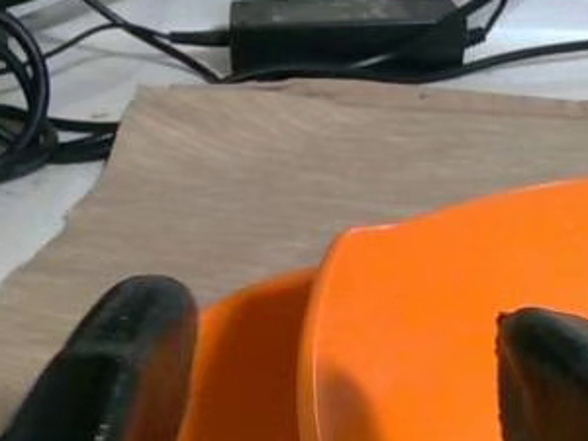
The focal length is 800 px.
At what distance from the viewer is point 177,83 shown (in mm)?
449

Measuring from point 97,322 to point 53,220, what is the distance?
0.247 m

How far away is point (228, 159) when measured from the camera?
0.351 metres

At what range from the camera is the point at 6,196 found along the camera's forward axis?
0.341 m

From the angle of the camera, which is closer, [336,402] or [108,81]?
[336,402]

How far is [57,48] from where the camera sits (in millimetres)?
486

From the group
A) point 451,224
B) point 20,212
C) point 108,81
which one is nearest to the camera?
point 451,224

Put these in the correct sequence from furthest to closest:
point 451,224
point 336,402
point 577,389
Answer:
1. point 451,224
2. point 336,402
3. point 577,389

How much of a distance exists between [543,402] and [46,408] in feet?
0.172

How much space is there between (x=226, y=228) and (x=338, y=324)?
0.546 ft

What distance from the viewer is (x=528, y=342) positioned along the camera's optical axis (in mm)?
92

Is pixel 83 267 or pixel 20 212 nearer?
pixel 83 267

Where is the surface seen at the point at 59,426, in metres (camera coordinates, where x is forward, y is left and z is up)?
(0.068, 0.020, -0.018)

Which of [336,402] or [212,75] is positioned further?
[212,75]

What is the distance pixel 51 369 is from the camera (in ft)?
0.251

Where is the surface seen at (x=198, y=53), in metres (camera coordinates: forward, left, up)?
(0.470, 0.056, 0.097)

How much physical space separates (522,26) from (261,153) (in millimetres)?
223

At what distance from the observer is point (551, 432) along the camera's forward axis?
84mm

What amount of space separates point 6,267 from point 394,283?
183 millimetres

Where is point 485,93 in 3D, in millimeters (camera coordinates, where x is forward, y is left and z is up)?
(412, -98, 65)

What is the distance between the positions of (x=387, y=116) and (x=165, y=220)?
0.449ft

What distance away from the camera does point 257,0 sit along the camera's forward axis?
1.574 feet

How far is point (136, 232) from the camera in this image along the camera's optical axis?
0.306m
